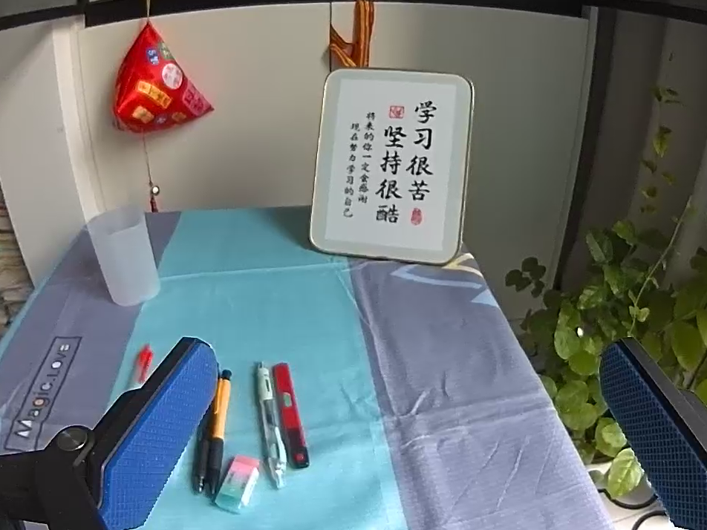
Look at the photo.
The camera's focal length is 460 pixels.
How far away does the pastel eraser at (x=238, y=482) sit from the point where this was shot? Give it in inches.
Roughly 10.7 in
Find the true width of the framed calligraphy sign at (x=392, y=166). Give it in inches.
Roughly 7.6 in
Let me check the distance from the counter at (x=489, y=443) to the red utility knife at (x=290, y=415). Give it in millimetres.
Roughly 162 mm
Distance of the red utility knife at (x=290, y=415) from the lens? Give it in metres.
Roughly 0.338 m
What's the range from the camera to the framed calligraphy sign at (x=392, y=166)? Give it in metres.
Roughly 0.564 m
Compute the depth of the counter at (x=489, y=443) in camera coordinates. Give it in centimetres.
Roughly 32.8 cm
